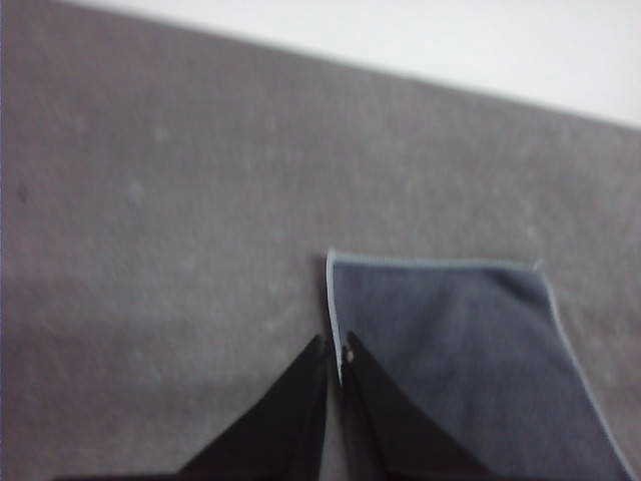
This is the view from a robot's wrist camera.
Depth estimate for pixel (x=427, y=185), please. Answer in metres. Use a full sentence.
The distance between the lens and pixel (x=427, y=185) is 0.525 metres.
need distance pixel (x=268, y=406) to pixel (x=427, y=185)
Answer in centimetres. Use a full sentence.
Going straight from pixel (x=268, y=406) to pixel (x=427, y=185) covers 46.5 centimetres.
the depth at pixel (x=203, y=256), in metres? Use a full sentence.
Pixel (x=203, y=256) appears at a camera distance of 0.362 metres.
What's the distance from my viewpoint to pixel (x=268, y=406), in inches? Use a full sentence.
Pixel (x=268, y=406) has a depth from the camera of 3.4 inches.
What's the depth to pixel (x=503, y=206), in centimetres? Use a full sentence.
Relative to the camera, pixel (x=503, y=206) sits at a depth of 55.6 centimetres.
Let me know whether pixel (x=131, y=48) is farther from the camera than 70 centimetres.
no
